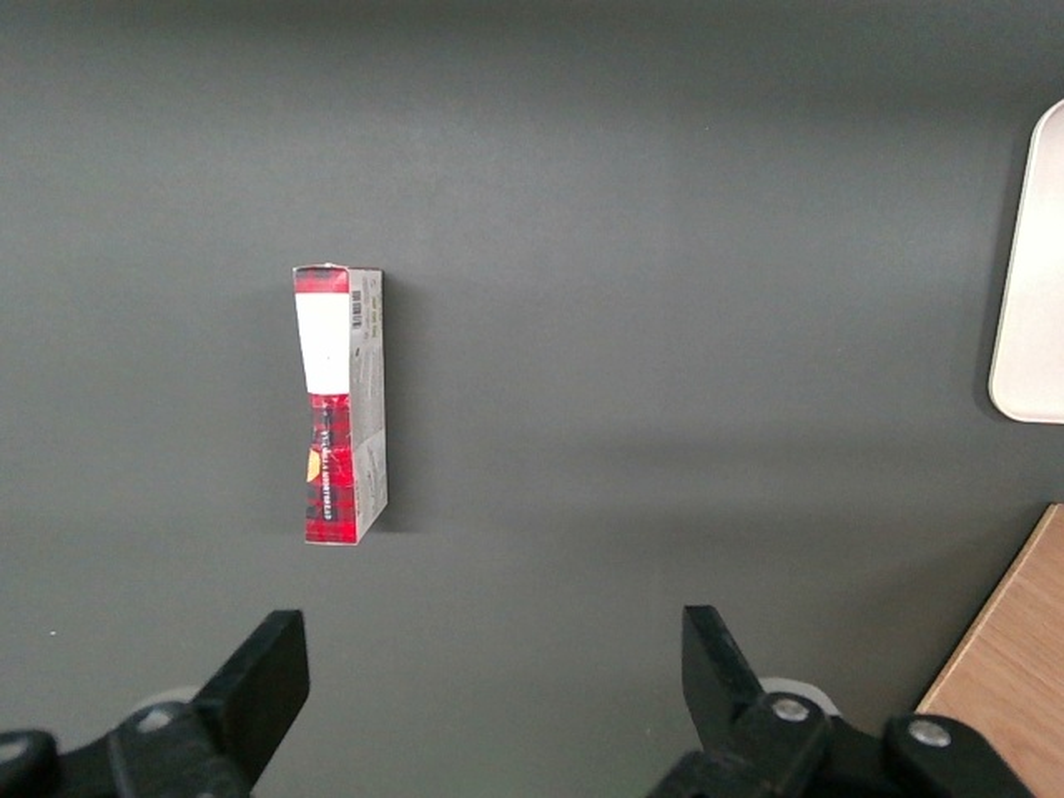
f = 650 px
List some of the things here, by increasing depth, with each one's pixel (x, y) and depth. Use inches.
red and white box: [338, 308]; 17.3 in
brown wooden board: [1004, 679]; 20.4 in

